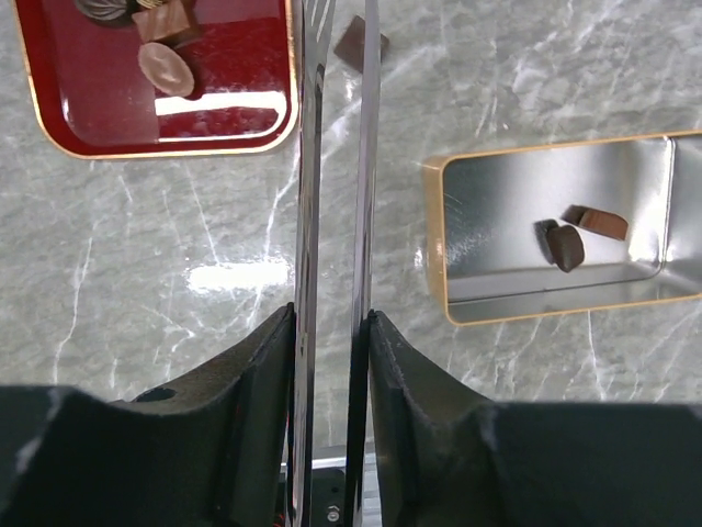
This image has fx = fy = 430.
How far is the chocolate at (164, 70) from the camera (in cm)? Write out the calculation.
Real size ≈ 2.5 cm
Opposite edges: (152, 83), (179, 56)
Size in pixels = √((179 − 152)² + (83 − 56)²) = 38 px
Distance from the camera = focal length × real size / size in pixels = 430 × 2.5 / 38 = 28.3 cm
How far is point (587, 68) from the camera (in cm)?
30.3
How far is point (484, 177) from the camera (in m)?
0.317
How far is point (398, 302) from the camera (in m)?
0.342
